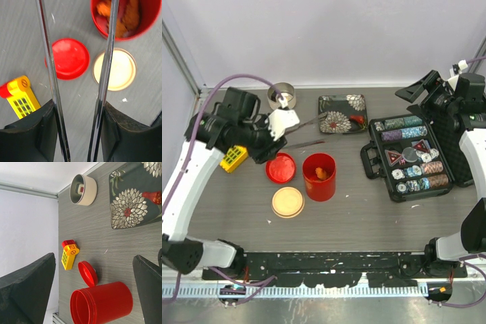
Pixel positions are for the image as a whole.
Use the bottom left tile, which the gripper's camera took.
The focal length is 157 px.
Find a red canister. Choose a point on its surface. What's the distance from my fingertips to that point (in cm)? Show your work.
Where the fingertips would meet: at (93, 258), depth: about 14.9 cm
Red canister: at (104, 302), depth: about 40.5 cm
Forward = object depth - fingertip depth = 40.5 - 14.9 = 25.6 cm
Right of the fingertips: about 2.3 cm
Down from the fingertips: about 14.7 cm
Total distance = sqrt(forward^2 + right^2 + down^2) = sqrt(25.6^2 + 2.3^2 + 14.7^2) = 29.6 cm
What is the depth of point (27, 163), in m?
0.633
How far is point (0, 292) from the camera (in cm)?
6.5
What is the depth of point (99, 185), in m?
0.605
